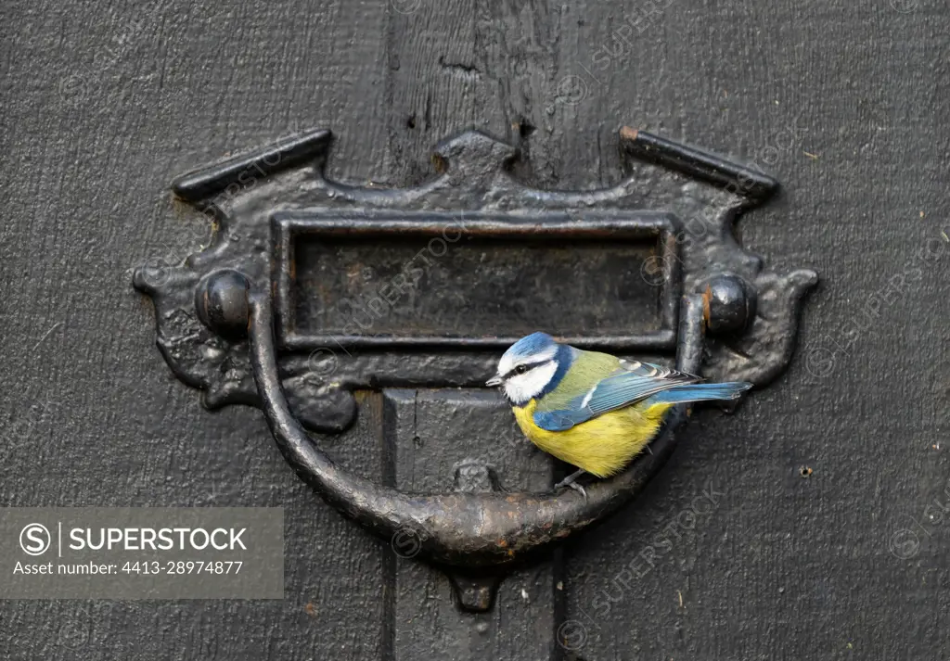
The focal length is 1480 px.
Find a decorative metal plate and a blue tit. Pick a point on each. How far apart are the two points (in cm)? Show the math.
Decorative metal plate: pixel (485, 290), depth ≈ 60.5 cm
Blue tit: pixel (593, 400), depth ≈ 62.0 cm
Offset across the image ≈ 6.4 cm
Depth offset = 62.0 - 60.5 = 1.5 cm
Total distance = √(offset across the image² + depth offset²) = √(6.4² + 1.5²) = 6.6 cm
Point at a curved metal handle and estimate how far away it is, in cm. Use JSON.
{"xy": [458, 514], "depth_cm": 56.4}
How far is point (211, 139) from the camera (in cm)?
60.9
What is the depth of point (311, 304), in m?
0.603
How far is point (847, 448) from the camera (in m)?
0.613
